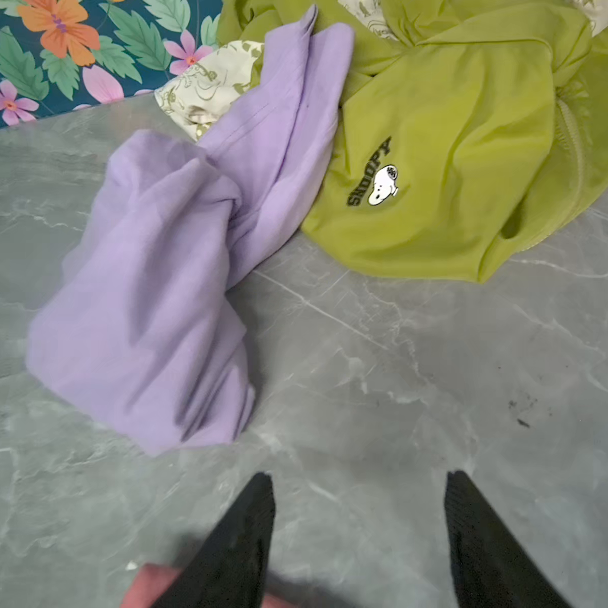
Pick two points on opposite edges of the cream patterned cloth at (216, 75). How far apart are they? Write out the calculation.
Actual size ≈ 11.4 cm
Opposite edges: (172, 119), (252, 41)
Apparent size = √((252 − 172)² + (119 − 41)²) = 112 px
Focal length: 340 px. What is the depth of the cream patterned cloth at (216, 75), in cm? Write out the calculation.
Depth = focal length × actual size / apparent size = 340 × 11.4 / 112 = 34.6 cm
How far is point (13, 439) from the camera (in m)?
0.249
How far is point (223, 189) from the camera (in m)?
0.242
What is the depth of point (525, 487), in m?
0.201
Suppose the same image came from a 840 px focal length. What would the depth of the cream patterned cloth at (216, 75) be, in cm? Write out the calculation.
Depth = focal length × actual size / apparent size = 840 × 11.4 / 112 = 85.5 cm
